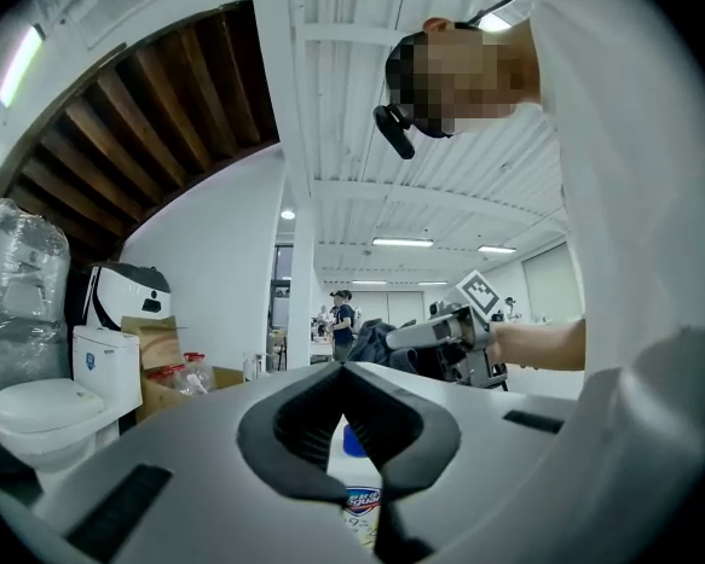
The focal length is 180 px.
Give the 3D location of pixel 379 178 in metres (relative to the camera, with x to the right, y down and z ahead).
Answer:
(0.363, -1.363, 2.186)

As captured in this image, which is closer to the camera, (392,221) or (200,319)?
(200,319)

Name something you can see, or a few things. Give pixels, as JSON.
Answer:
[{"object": "dispenser", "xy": [362, 481]}]

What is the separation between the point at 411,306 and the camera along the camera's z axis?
16.409 feet

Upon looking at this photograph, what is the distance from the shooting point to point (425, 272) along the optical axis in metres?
4.845

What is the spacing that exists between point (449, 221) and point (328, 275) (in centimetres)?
311.9

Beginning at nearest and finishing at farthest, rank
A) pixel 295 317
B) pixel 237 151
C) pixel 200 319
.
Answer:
pixel 200 319
pixel 237 151
pixel 295 317

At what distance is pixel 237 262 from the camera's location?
1226 mm

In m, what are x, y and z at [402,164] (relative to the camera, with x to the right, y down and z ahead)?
(0.619, -1.415, 1.949)

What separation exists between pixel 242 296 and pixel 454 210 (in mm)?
3325

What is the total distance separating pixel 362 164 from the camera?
1956 millimetres

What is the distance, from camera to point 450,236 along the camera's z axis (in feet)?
12.171

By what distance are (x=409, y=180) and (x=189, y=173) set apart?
254.0 cm

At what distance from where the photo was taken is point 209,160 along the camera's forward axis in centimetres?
118.9

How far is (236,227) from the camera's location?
1286mm

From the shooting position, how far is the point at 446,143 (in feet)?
5.262

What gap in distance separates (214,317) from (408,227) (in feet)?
11.065

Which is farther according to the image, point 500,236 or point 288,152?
point 500,236
